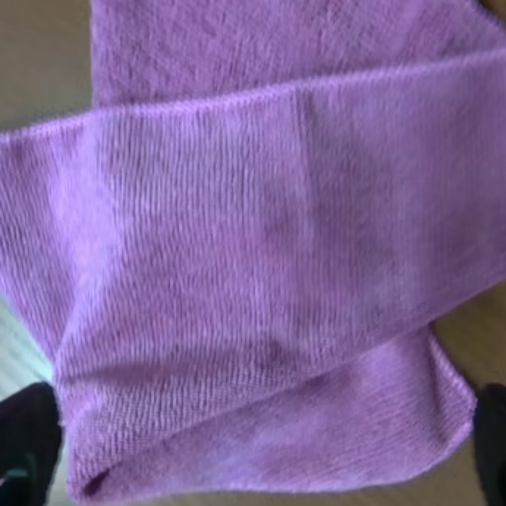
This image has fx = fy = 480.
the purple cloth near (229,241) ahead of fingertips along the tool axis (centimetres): 9.4
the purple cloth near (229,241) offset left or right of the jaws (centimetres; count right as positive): -1.2
